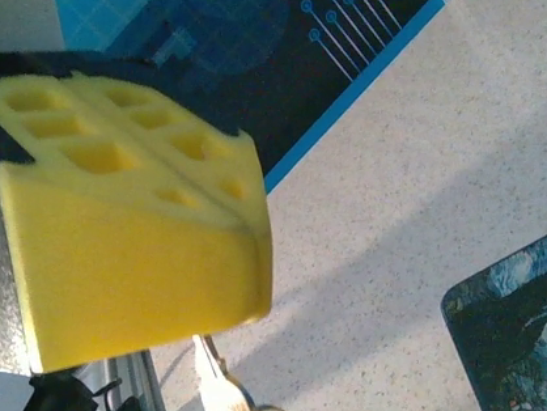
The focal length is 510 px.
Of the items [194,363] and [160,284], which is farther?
[194,363]

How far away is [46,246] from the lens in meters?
0.071

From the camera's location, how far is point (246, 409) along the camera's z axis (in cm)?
8.6

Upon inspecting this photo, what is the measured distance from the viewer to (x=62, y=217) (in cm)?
7.0

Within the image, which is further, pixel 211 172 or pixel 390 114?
pixel 390 114

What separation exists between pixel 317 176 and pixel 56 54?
1.944ft

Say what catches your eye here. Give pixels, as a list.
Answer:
- key [215,389]

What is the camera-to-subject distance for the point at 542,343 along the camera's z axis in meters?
0.251

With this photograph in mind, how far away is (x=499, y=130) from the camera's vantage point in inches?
20.04

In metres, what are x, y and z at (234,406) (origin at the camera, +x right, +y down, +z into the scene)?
(-0.007, 0.035, 0.087)

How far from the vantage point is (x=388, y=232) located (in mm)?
515

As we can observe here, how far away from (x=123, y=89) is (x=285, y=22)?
0.738 metres

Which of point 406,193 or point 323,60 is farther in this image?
point 323,60

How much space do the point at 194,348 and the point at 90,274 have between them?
0.565 m

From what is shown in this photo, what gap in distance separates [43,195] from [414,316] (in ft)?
1.275

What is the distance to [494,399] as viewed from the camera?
0.810 ft

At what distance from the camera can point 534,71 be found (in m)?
0.537

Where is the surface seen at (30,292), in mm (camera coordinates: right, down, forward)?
(-36, 13, 73)
